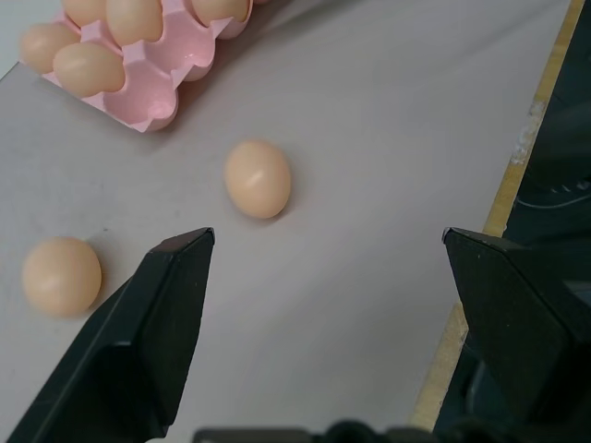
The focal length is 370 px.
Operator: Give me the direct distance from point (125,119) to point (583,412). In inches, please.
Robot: About 10.5 inches
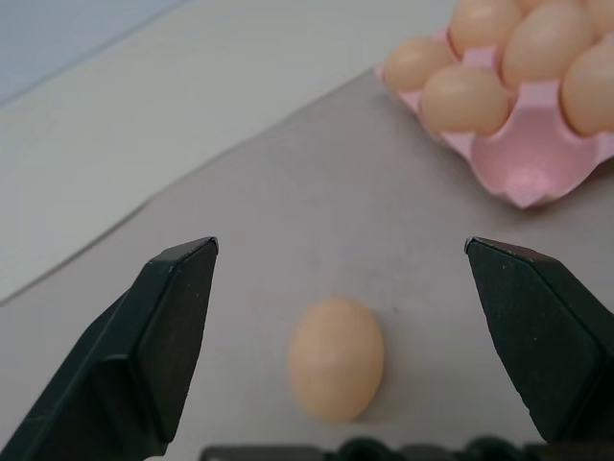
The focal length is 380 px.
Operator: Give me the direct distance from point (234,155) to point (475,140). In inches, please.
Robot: About 6.5 inches
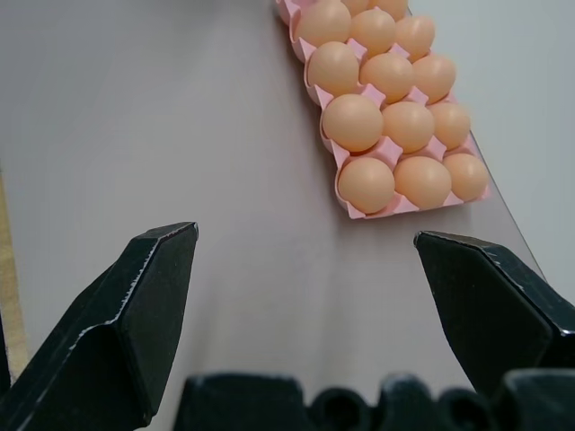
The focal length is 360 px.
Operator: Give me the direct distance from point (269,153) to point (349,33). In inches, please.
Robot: About 5.1 inches
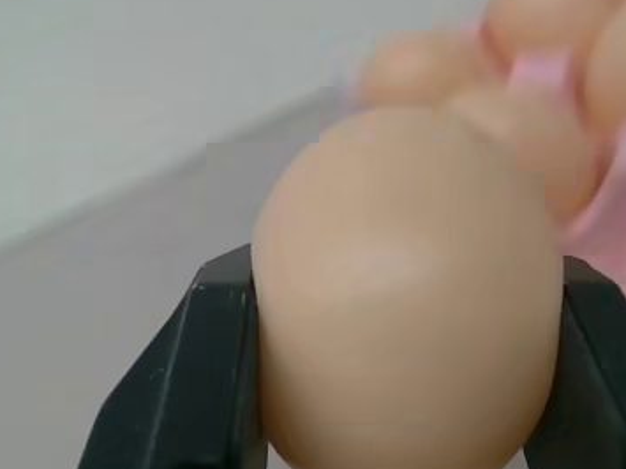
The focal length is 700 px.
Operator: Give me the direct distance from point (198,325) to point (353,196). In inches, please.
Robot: About 0.8 inches
